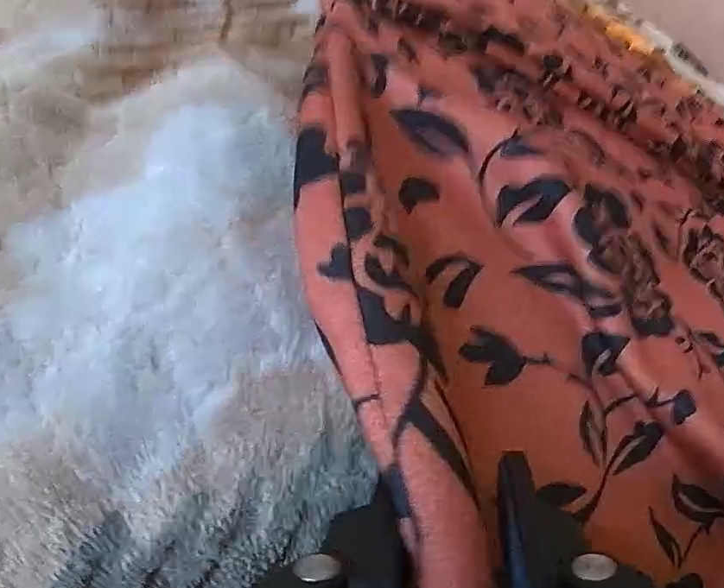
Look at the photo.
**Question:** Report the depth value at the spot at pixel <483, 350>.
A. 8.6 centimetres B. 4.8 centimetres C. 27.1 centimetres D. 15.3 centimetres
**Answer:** D. 15.3 centimetres

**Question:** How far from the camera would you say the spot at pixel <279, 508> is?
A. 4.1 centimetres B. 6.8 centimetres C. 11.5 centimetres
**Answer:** C. 11.5 centimetres

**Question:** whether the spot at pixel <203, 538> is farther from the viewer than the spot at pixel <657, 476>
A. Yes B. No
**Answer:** B. No

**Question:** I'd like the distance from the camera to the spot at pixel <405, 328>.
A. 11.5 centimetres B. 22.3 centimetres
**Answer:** A. 11.5 centimetres

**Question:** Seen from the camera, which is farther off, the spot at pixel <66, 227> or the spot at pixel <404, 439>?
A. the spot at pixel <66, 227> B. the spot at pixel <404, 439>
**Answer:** A. the spot at pixel <66, 227>

